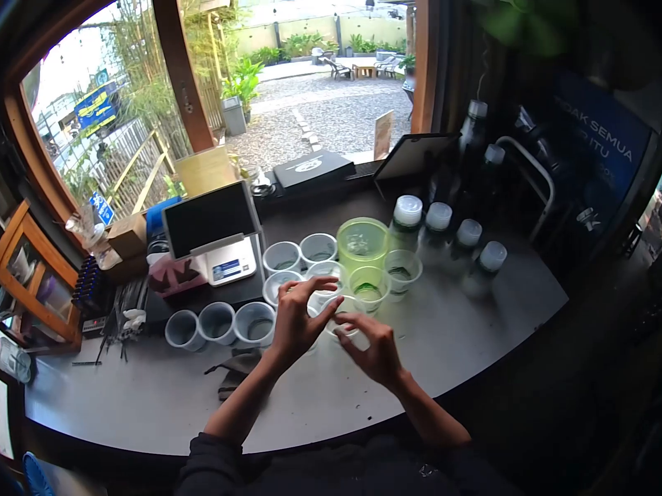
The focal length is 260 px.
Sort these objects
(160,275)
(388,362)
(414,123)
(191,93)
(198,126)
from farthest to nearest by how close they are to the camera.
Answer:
(414,123) > (198,126) > (191,93) > (160,275) > (388,362)

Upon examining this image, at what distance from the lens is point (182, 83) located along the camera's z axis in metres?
0.504

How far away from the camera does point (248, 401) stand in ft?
1.046

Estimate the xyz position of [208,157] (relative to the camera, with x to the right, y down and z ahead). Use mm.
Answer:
(-311, -229, 565)

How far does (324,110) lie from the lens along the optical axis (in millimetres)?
4205

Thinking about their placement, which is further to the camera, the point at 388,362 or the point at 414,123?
the point at 414,123

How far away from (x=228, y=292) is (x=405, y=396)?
0.455 meters

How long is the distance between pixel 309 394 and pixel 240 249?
0.387 meters

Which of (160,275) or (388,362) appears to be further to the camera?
(160,275)

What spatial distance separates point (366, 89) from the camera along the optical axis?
5434 millimetres

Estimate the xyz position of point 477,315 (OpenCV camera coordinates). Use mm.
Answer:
(380, 178, 566)

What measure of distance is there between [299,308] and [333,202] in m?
0.521

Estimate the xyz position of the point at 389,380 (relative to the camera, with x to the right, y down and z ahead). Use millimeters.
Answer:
(85, 193, 329)

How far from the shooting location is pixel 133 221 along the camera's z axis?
1.917 feet

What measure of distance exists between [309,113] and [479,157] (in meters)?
4.237

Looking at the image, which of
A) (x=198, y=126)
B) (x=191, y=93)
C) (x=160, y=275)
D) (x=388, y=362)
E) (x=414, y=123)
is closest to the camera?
(x=388, y=362)

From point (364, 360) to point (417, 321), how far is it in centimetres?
30.3

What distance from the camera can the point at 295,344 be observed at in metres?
0.330

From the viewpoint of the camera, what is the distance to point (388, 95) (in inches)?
186.30

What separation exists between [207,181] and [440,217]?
60.7cm

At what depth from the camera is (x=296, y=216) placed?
0.791 m

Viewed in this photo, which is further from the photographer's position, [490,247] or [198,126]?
[198,126]

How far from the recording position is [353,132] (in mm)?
3546
